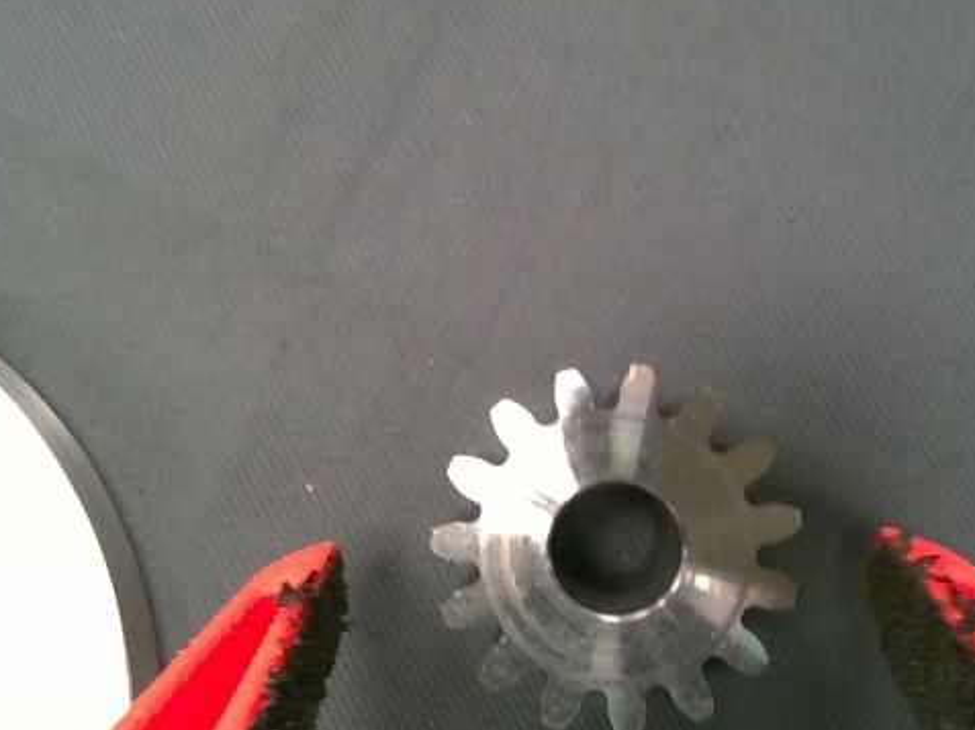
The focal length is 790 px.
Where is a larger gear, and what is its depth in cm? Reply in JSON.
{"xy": [624, 636], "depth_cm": 10.0}
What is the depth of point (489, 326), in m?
0.112
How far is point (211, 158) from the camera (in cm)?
11.5
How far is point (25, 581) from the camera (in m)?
0.106
